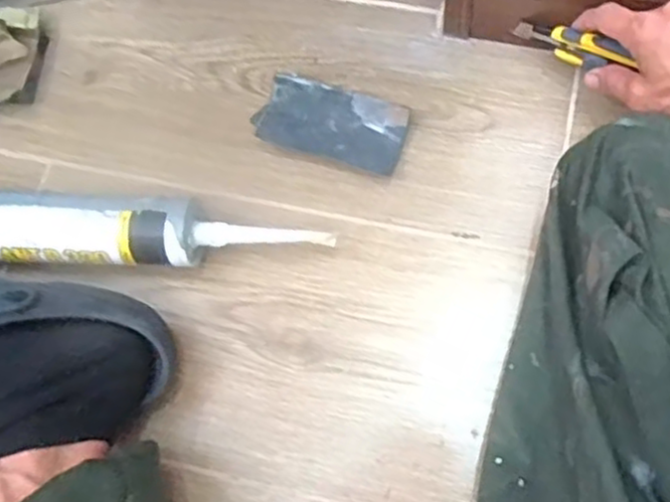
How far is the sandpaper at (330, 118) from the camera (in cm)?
58.3
